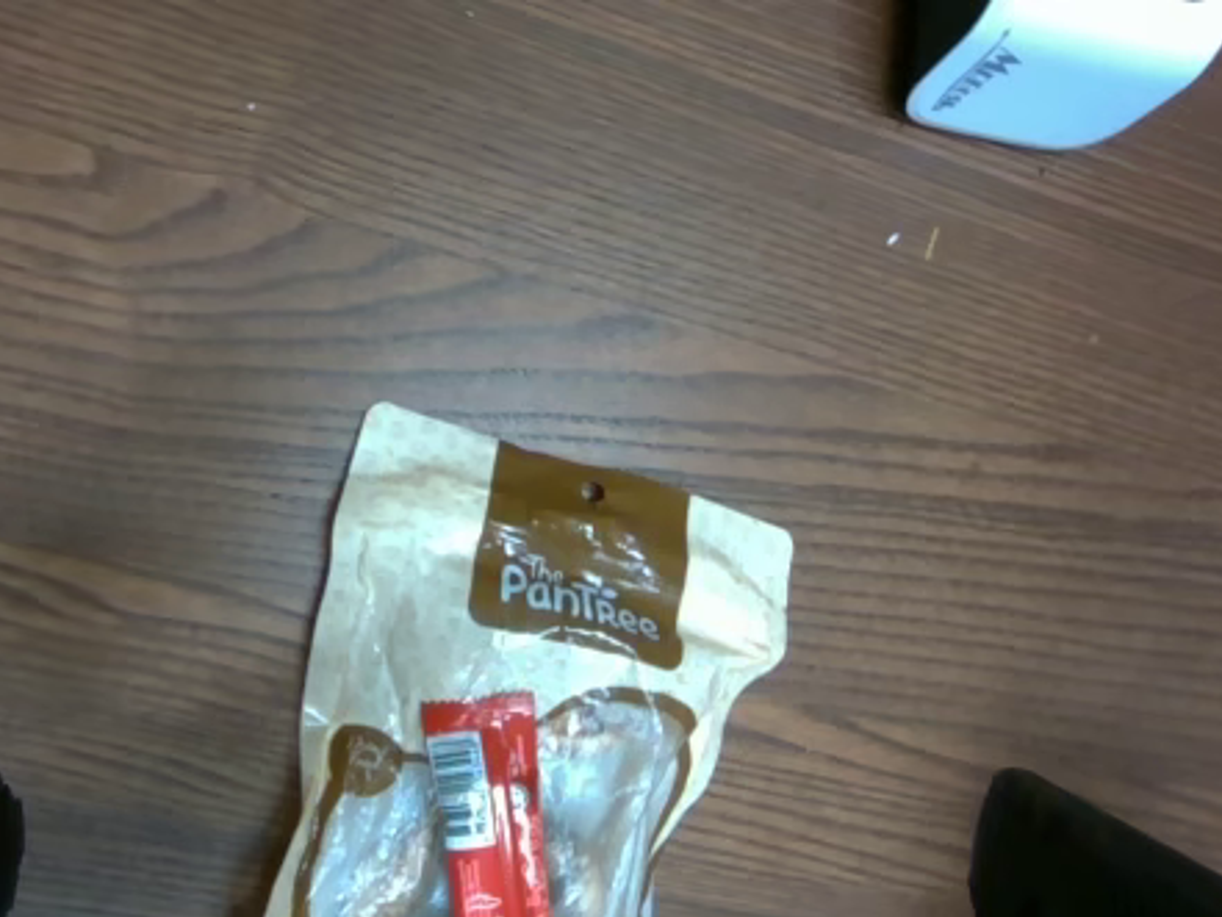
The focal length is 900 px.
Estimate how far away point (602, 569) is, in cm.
28.6
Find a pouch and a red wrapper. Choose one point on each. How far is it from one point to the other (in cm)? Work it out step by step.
Pouch: at (550, 599), depth ≈ 27.4 cm
Red wrapper: at (494, 860), depth ≈ 26.0 cm
Offset in the image plane ≈ 7.6 cm
Depth offset = 27.4 − 26.0 = 1.4 cm
Distance = √(offset in the image plane² + depth offset²) = √(7.6² + 1.4²) = 7.7 cm
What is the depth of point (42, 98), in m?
0.272
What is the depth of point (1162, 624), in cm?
35.4
